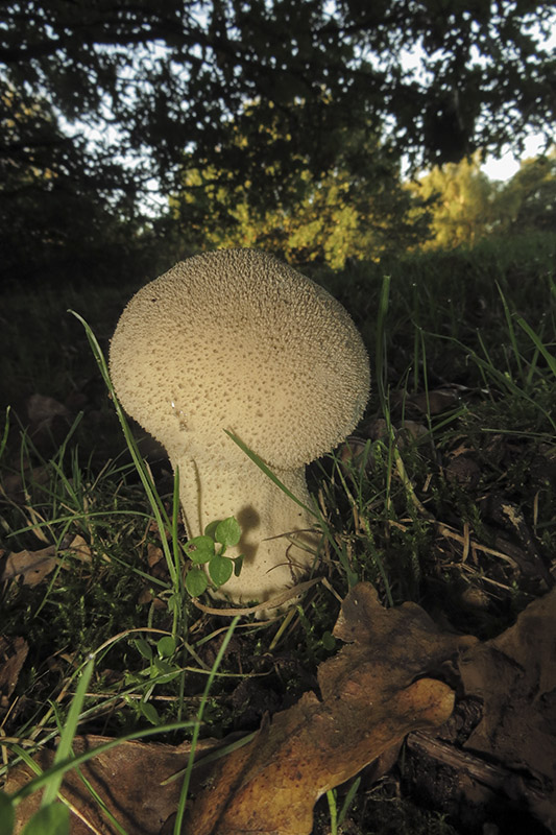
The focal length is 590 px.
what is distance of the puffball mushroom to the camera
(in inches) Digits only.
4.9
Can you tell how far the mushroom stem is from the camera (inches)? Digits only.
5.7
Tell me how far into the scene point [255, 395] sits, measured from the camera. (in inches) Digits only.
4.9
From this vantage point, how far off is point [497, 557] (inches)? Digits only.
5.3
what's the real distance the mushroom stem at [258, 520] to the puffball mushroom at [244, 390]
(in inches) Digits only.
1.5
Does the gap between the lens and point [397, 633] exceed 3 inches?
yes
